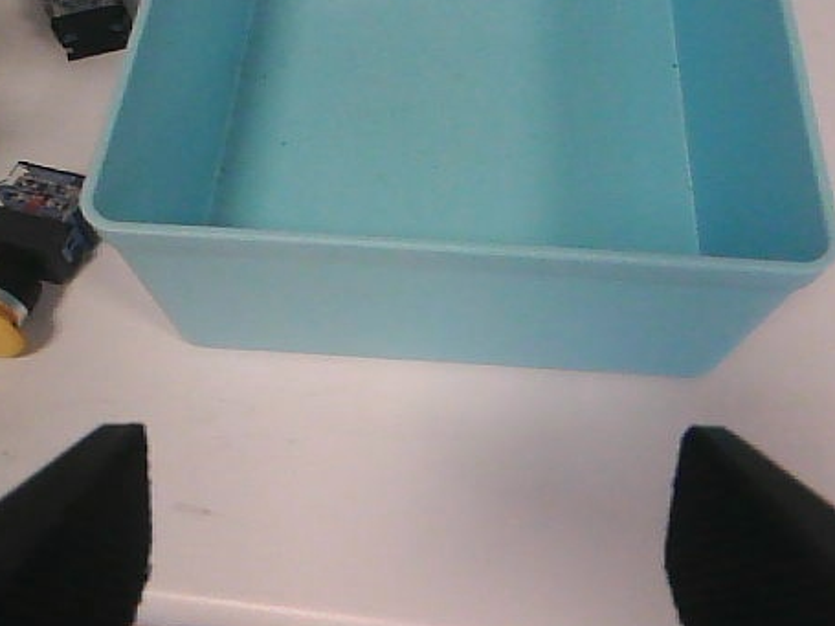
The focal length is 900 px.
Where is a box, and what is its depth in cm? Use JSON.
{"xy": [459, 105], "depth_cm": 43.7}
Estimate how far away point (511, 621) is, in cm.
32.3
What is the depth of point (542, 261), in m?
0.281
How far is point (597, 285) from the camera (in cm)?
29.5
